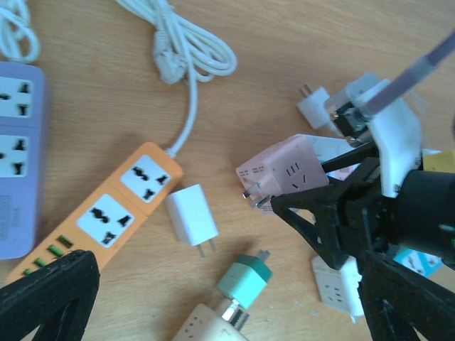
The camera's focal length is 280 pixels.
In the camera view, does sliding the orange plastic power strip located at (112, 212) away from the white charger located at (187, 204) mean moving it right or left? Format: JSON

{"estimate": "left"}

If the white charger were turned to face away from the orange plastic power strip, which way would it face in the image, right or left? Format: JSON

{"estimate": "right"}

